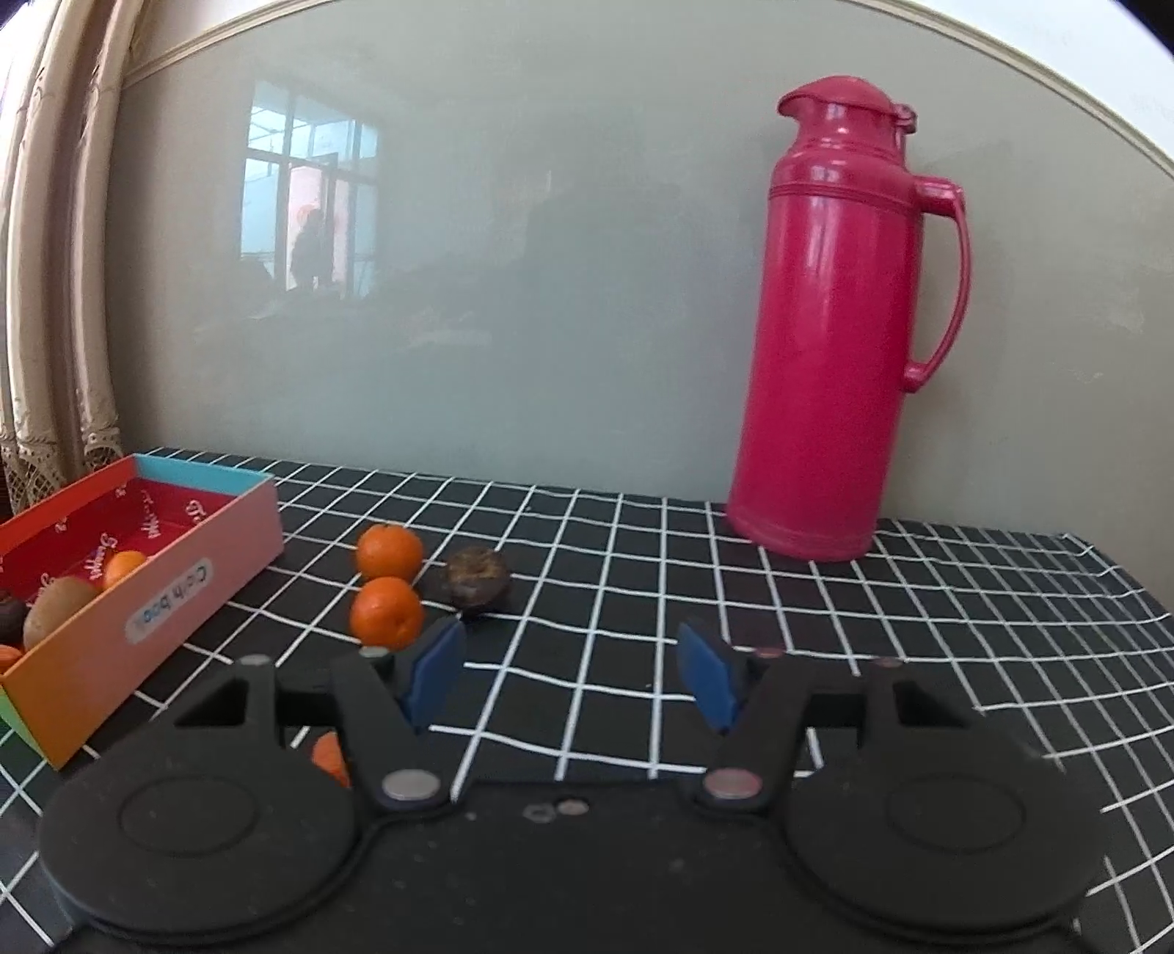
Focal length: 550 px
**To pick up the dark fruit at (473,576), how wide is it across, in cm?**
4.2 cm

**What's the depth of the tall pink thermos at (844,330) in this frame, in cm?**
34.7 cm

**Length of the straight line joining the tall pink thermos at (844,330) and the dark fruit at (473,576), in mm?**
304 mm

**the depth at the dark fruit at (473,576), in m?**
0.312 m

